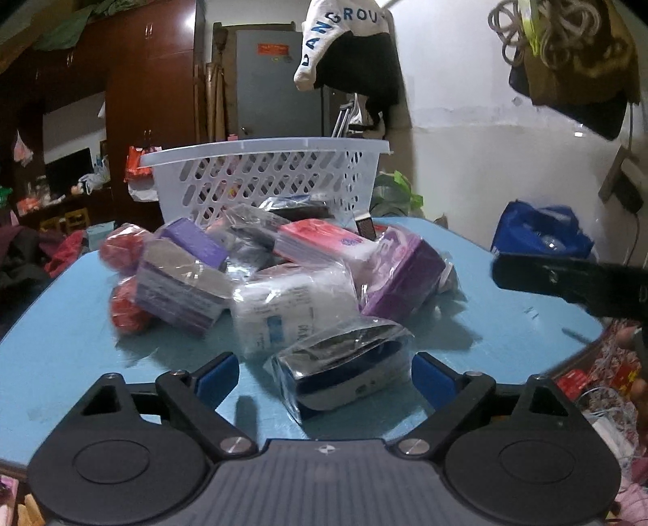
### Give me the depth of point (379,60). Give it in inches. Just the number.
41.9

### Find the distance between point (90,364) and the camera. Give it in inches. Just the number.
6.4

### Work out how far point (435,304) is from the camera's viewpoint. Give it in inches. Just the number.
9.6

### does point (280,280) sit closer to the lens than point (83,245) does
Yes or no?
yes

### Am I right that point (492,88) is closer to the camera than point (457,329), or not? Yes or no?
no

